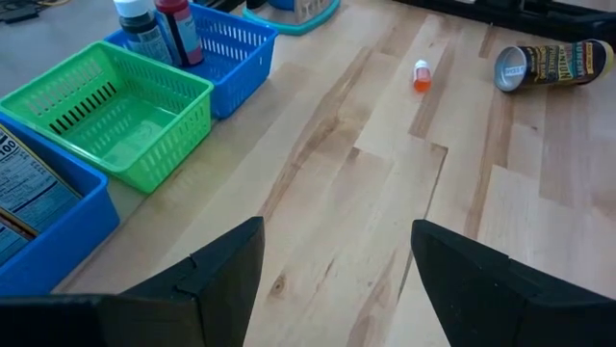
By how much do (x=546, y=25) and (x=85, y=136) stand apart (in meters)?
0.596

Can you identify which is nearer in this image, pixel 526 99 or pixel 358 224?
pixel 358 224

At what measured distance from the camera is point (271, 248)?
0.250 metres

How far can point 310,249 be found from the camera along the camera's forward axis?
250 millimetres

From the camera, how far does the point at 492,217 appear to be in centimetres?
26.9

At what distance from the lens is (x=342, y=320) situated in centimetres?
21.9

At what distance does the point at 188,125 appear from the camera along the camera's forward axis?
0.891 ft

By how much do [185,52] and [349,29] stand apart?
0.228m

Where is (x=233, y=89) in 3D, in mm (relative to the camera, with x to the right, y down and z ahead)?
(-77, -86, 309)

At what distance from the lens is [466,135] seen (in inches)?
12.83

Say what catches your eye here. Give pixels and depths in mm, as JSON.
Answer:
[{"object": "tiny orange-capped bottle", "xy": [422, 74], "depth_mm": 361}]

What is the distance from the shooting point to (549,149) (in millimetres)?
316

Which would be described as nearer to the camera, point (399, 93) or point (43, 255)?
point (43, 255)

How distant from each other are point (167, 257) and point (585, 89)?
1.621 feet

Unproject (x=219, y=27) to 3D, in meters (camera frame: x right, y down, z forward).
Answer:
(-0.108, -0.177, 0.369)

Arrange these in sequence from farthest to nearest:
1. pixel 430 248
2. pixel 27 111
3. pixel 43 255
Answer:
pixel 27 111 > pixel 43 255 > pixel 430 248

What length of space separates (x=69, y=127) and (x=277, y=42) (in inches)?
10.35

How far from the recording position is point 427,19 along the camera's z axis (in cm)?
46.3
